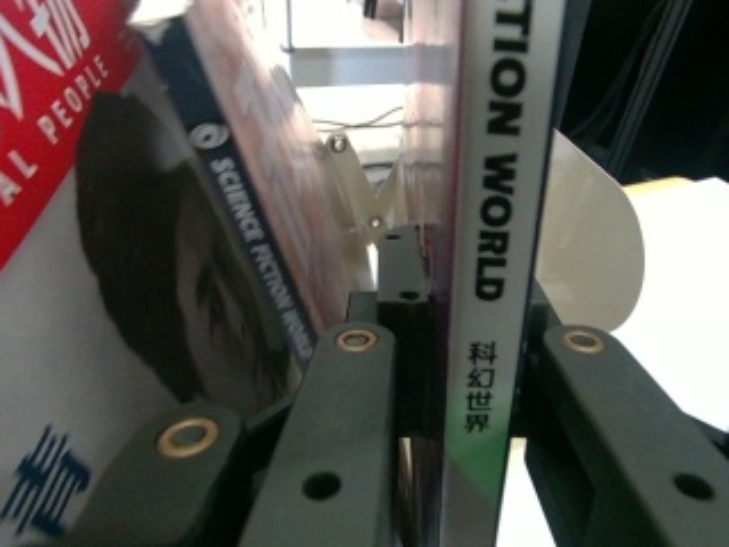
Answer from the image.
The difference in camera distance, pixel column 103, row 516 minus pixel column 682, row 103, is -1.360 m.
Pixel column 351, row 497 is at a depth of 0.050 m.
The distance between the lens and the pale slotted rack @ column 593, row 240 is 0.228 m.
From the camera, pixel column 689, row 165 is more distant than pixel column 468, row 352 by 1.386 m.
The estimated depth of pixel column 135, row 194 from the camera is 0.152 m.
